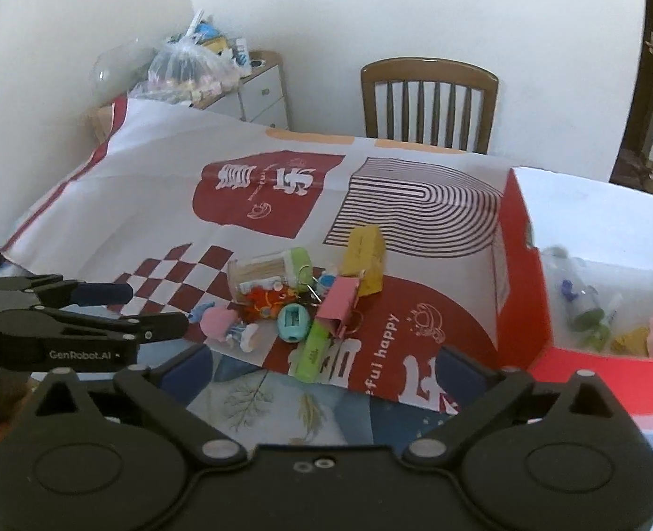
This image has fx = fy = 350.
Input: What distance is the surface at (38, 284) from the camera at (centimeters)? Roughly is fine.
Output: around 20 centimeters
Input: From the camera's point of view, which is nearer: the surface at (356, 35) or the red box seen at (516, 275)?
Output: the red box seen at (516, 275)
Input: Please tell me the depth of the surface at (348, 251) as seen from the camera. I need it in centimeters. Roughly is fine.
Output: around 36 centimeters
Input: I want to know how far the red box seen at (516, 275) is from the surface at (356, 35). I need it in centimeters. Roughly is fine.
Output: around 108 centimeters
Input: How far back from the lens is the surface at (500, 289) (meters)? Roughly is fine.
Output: around 0.31 meters
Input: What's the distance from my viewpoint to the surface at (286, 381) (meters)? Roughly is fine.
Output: around 0.29 meters
